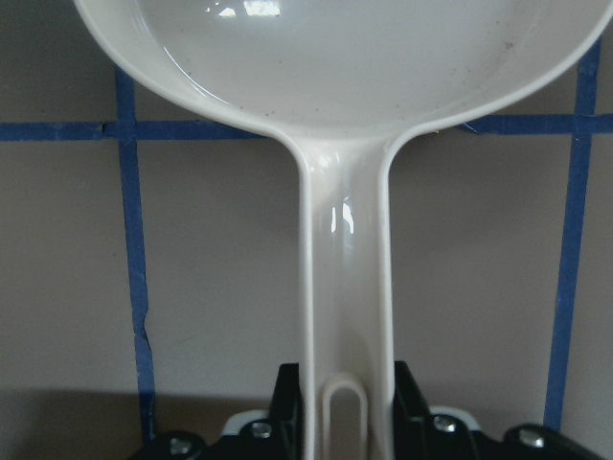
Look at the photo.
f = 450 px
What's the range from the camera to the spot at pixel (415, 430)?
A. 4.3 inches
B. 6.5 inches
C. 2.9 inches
A.
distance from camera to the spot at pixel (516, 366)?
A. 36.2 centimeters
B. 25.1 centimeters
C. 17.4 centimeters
B.
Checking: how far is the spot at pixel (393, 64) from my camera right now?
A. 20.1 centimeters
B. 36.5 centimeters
A.
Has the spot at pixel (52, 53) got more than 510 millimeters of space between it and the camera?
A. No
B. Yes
A.
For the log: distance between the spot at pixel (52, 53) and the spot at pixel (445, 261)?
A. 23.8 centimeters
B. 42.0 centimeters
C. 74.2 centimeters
A.
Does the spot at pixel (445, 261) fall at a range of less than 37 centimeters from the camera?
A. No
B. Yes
B.
